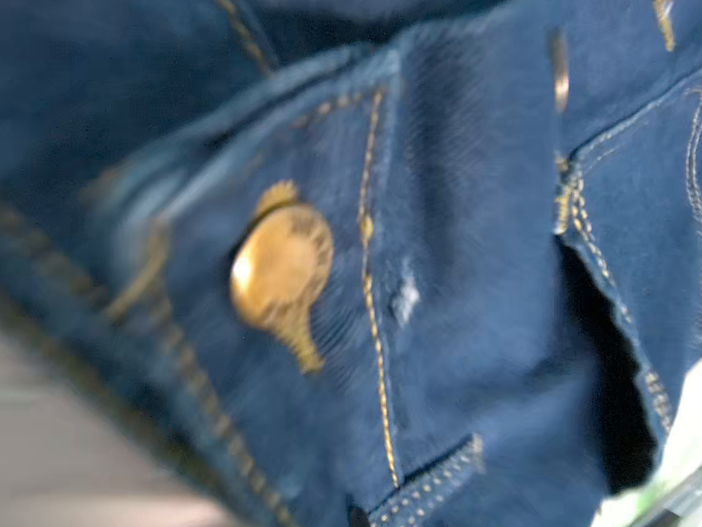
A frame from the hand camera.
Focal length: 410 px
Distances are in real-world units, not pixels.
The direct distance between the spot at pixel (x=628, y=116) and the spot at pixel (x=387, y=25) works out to 4.1 inches.
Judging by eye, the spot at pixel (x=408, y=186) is 3.3 inches from the camera.
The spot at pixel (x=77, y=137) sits 2.1 inches from the camera.
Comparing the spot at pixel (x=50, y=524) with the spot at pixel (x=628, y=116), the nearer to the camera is the spot at pixel (x=50, y=524).
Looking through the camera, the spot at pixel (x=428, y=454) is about 4.7 inches away.
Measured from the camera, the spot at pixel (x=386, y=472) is 4.3 inches away.
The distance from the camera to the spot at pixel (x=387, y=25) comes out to 2.9 inches.
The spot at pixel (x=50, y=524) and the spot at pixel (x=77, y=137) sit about 2.4 inches from each other.
